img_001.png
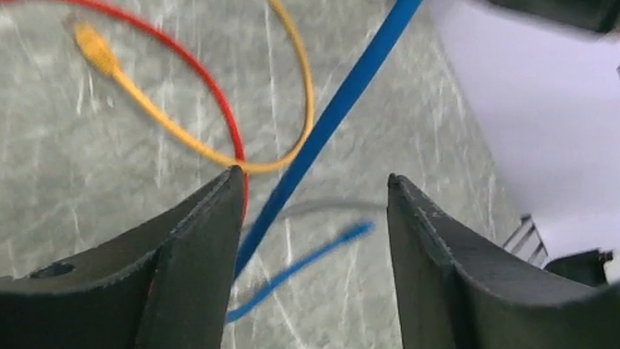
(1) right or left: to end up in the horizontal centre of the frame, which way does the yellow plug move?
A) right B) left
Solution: A
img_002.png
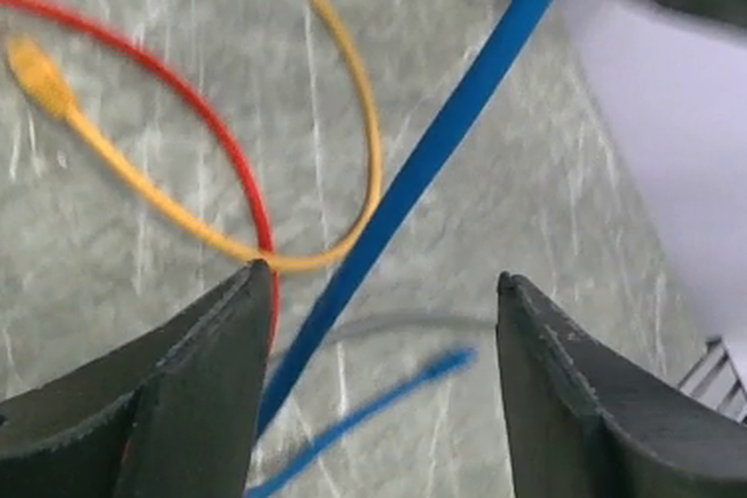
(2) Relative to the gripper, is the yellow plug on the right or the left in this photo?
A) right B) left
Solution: B
